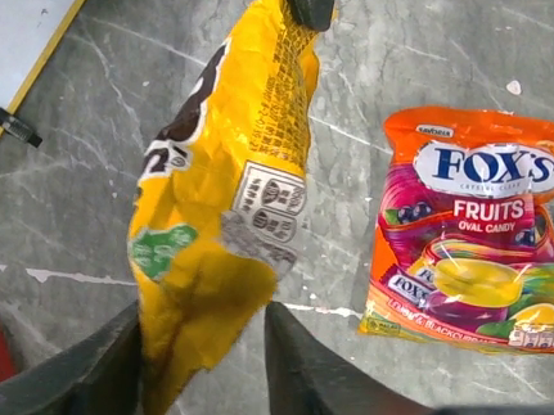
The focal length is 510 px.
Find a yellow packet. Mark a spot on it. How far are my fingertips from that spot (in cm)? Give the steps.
Where the fingertips would meet: pixel (234, 317), depth ≈ 14.9 cm
Yellow packet: pixel (221, 186), depth ≈ 10.8 cm
Forward = object depth - fingertip depth = 10.8 - 14.9 = -4.1 cm
Right of the fingertips ≈ -0.3 cm
Down from the fingertips ≈ -3.3 cm
Distance = sqrt(forward^2 + right^2 + down^2) = sqrt((-4.1)^2 + (-0.3)^2 + (-3.3)^2) = 5.3 cm
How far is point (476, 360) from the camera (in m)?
0.345
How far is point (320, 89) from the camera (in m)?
0.377
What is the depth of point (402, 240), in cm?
33.3
